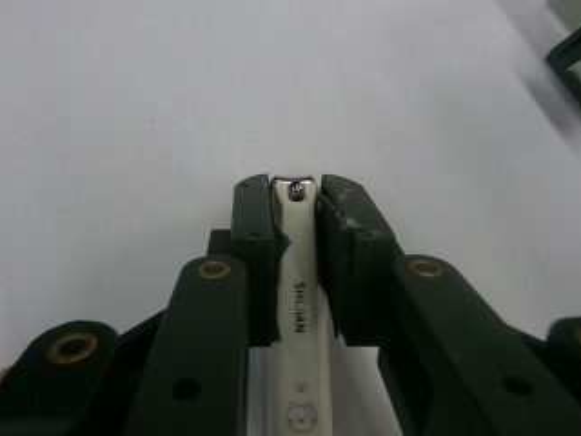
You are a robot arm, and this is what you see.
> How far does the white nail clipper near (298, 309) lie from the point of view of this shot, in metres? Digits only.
0.092
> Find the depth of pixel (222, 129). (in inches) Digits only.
5.1
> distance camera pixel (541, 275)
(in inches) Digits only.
4.5
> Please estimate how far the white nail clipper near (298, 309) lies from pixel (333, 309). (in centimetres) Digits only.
0.9
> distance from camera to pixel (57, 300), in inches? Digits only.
4.4
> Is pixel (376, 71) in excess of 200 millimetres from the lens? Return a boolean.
False
